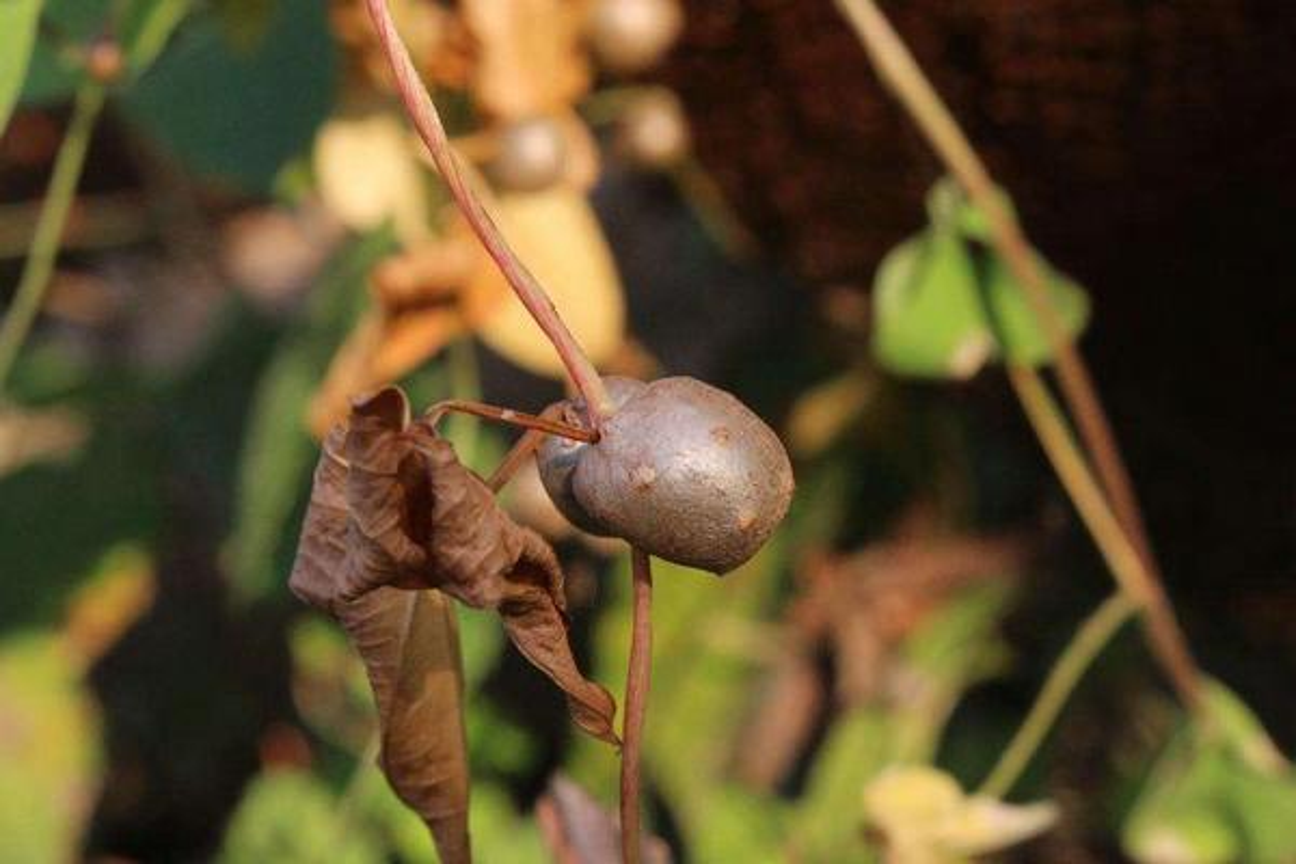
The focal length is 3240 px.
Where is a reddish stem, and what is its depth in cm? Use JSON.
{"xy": [508, 420], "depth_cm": 31.5}
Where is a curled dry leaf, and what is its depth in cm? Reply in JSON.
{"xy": [430, 543], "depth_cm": 32.3}
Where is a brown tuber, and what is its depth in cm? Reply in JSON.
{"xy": [675, 474], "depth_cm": 31.6}
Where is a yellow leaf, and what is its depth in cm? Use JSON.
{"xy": [560, 273], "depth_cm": 46.8}
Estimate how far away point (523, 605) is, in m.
0.325
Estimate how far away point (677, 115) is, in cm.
49.3
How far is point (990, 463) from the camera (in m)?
0.527
